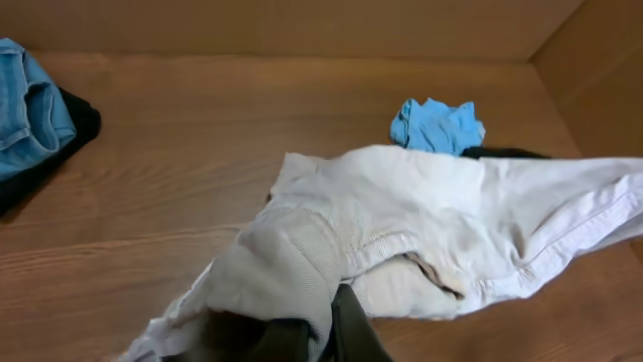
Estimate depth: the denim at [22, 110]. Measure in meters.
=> About 0.447 m.
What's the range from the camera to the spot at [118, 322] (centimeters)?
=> The depth is 46.9 cm.
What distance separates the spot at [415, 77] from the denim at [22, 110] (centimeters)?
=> They're about 77.1 cm apart.
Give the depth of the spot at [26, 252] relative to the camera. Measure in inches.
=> Maybe 18.7 in.
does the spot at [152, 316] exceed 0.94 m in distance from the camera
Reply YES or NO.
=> NO
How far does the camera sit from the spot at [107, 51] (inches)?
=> 24.6 in from the camera.
